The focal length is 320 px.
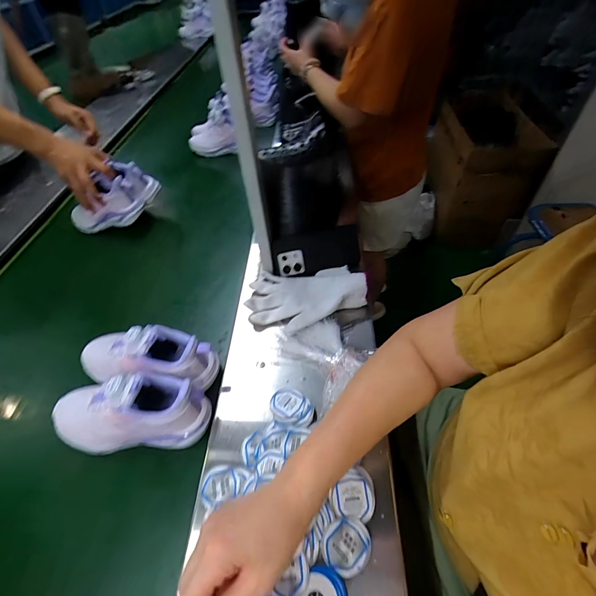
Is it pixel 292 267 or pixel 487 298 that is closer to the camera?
pixel 487 298

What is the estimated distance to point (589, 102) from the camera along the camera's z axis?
38.09 inches

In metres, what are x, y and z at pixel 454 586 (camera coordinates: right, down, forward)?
(0.194, 0.358, 0.402)

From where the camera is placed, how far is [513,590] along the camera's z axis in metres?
0.245

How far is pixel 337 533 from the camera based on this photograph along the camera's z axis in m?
0.352

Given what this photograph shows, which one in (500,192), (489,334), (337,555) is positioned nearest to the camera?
(489,334)

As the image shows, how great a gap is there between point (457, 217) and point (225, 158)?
1.114 metres

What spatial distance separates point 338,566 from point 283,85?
54.06 inches

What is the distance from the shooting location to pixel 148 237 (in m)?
0.837

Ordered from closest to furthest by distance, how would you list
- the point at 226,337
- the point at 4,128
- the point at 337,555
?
the point at 337,555 < the point at 226,337 < the point at 4,128

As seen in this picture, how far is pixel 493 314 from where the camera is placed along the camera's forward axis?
267mm

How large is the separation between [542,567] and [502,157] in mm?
1440

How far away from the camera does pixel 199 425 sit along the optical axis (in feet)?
1.456

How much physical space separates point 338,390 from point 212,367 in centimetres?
19.6

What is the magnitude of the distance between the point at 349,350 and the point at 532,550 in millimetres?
278

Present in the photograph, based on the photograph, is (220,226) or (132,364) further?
(220,226)

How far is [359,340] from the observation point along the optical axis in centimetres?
60.4

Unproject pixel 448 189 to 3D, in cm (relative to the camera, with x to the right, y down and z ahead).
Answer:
(66.0, -47.3, 141.9)

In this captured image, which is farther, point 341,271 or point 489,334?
point 341,271

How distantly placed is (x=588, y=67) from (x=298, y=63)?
100.7cm

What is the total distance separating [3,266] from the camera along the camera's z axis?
2.299 feet

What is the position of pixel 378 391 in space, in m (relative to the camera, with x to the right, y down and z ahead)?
(0.083, 0.095, 0.333)

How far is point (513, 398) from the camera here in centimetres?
26.8
